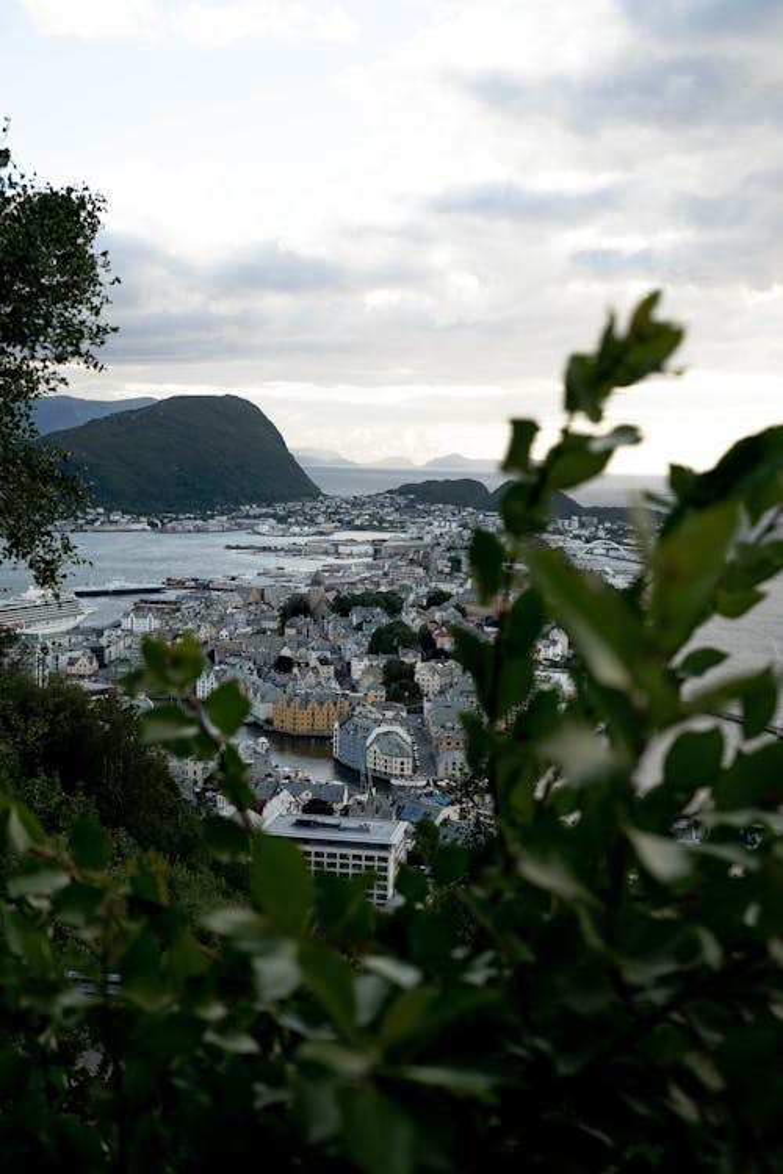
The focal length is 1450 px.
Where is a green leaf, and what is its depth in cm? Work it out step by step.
Location: (689, 573)
Edge pixels: (661, 648), (719, 503)
Size in the image = √((719 - 661)² + (648 - 503)²) = 156 px
Real size ≈ 6.0 cm
Distance from the camera = focal length × real size / size in the image = 1450 × 6.0 / 156 = 55.8 cm
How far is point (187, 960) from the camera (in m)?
0.563
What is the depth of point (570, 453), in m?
0.561
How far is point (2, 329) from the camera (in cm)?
72.3
